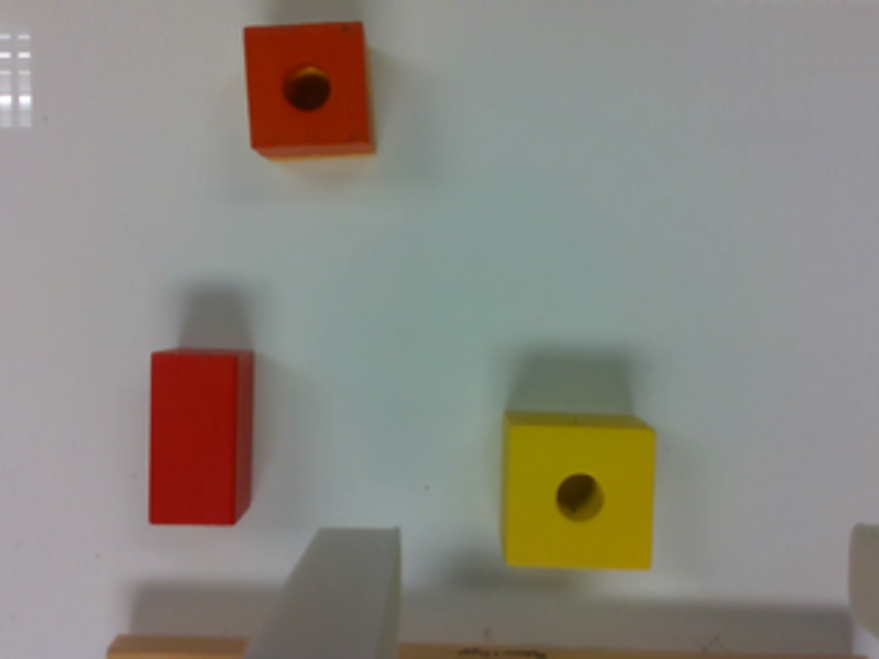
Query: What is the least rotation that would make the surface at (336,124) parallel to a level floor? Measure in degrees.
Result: ~1 deg
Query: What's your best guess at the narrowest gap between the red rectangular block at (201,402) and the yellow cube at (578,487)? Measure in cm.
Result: ~9cm
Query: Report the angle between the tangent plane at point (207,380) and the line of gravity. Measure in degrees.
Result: ~86 deg
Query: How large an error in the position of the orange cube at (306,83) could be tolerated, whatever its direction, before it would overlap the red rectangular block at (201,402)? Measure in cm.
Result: ~7cm
